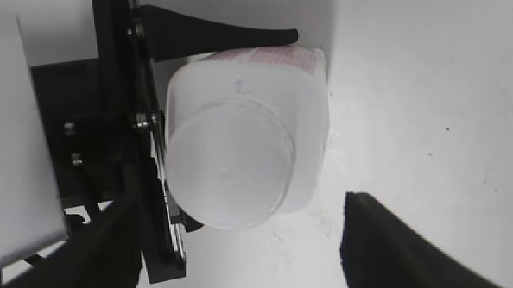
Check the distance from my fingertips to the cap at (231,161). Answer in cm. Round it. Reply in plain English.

The distance from the fingertips to the cap at (231,161) is 2 cm.

